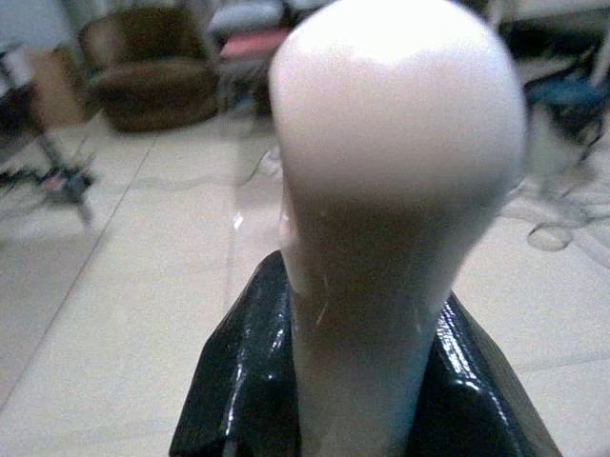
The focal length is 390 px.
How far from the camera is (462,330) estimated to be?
6.2 cm

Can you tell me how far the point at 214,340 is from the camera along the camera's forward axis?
0.208 ft

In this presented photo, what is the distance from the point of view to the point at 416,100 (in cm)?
5.2

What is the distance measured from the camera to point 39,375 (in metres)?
0.906

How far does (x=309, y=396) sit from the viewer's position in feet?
0.195

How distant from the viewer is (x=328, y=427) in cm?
6.0

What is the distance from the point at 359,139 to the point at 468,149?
1.5 centimetres

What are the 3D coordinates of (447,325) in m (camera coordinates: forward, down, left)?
(0.063, 0.016, -0.023)

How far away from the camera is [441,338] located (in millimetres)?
61

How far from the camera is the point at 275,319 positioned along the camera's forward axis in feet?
0.203

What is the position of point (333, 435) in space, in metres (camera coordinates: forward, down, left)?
(0.060, 0.032, -0.004)

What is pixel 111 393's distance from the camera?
0.854 metres

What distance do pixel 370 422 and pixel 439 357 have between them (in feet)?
0.047

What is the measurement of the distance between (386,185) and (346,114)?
11mm

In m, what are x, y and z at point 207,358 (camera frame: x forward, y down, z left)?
(0.061, 0.021, 0.016)
